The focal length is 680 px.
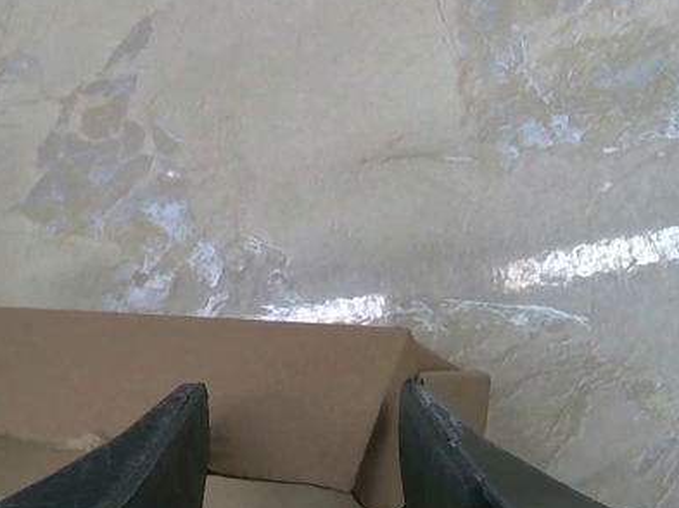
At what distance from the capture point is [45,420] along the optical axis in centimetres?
17.3

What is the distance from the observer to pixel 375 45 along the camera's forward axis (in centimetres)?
28.3

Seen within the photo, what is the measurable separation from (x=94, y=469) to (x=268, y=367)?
78 millimetres

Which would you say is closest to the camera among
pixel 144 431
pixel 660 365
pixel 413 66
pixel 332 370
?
pixel 144 431

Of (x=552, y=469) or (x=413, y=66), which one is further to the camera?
(x=413, y=66)

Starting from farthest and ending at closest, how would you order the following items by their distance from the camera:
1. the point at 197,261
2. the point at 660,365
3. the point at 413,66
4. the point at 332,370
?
the point at 197,261 → the point at 413,66 → the point at 660,365 → the point at 332,370

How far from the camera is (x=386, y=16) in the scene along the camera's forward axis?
28.3cm

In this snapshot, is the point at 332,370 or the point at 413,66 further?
the point at 413,66

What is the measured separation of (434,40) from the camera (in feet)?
0.898

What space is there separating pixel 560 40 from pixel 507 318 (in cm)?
10.2

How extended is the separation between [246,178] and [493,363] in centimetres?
13.0

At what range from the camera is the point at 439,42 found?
27.3cm

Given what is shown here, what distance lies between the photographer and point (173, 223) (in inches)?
12.09

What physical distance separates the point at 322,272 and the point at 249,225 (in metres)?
0.040

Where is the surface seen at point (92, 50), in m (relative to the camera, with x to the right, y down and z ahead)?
(-0.123, -0.100, 0.341)

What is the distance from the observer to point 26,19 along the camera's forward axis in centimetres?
36.2

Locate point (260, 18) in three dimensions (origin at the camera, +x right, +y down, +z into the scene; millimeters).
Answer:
(-35, -103, 306)

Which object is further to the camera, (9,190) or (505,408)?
(9,190)

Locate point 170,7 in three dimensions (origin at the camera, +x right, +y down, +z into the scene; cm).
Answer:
(-8.0, -11.5, 32.6)

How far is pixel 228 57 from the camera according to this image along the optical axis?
1.015 feet

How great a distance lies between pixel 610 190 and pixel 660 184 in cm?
1.6

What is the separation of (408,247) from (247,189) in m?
0.077

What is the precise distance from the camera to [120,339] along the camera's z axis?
19.3 cm
